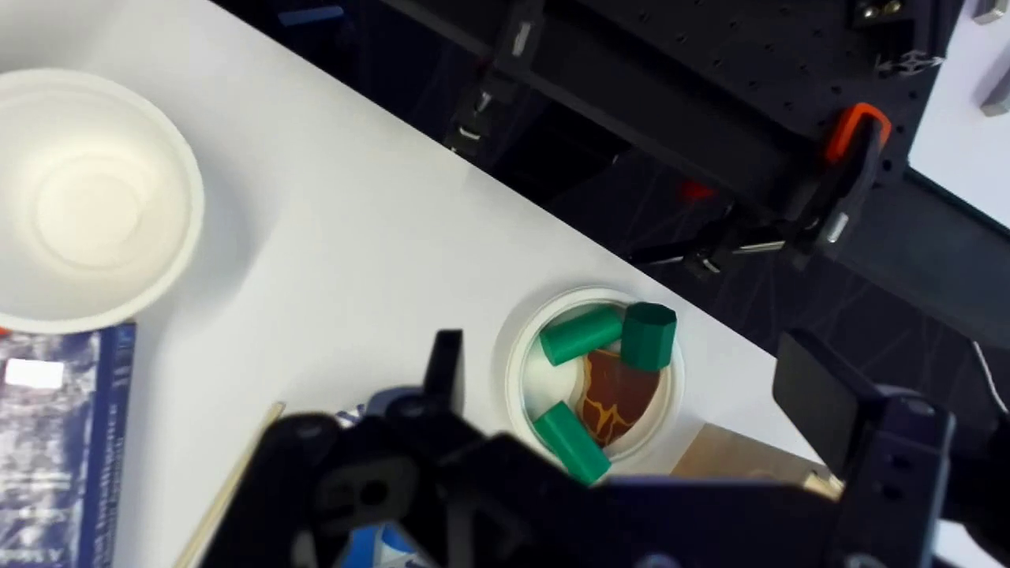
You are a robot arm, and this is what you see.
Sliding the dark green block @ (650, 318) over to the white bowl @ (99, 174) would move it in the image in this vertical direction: up.
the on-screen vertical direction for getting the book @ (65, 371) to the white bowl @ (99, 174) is up
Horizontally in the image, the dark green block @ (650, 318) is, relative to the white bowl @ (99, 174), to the right.
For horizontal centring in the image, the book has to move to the right.
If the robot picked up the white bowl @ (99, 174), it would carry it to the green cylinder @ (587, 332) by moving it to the right in the frame.
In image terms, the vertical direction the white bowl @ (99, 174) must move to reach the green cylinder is down.
